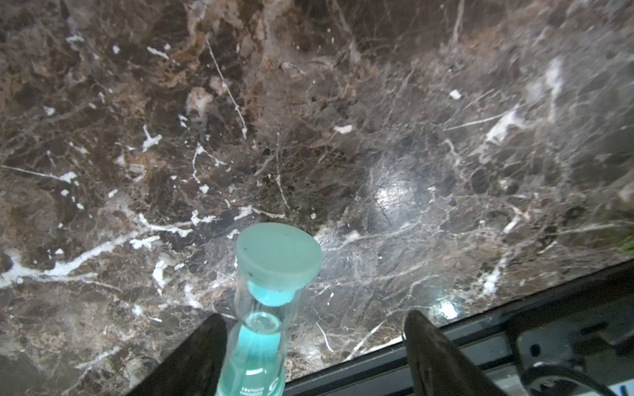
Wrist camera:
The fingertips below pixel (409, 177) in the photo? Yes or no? yes
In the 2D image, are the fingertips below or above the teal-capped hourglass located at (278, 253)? below
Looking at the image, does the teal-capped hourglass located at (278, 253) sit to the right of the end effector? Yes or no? no
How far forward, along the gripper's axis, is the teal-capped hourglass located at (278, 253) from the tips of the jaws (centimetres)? 2.0 centimetres
